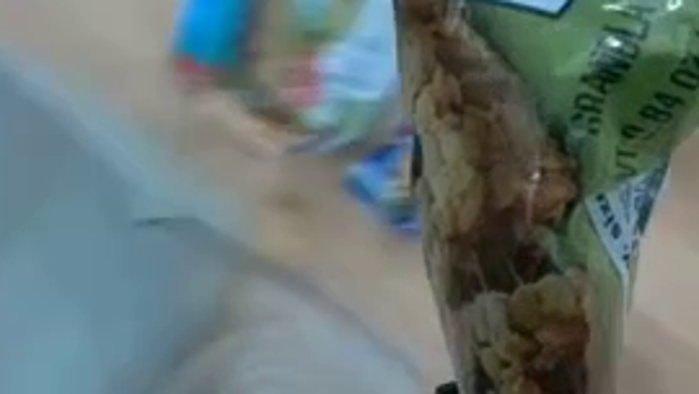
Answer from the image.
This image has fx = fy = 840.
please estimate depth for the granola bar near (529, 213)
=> 69 mm.
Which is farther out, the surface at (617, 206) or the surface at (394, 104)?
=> The surface at (394, 104).
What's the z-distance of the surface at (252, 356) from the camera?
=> 394 mm.
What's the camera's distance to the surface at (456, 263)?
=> 72 mm.
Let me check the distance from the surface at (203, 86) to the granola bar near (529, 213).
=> 377 mm.
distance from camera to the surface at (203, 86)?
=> 432 mm.
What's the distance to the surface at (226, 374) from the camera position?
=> 399 mm.
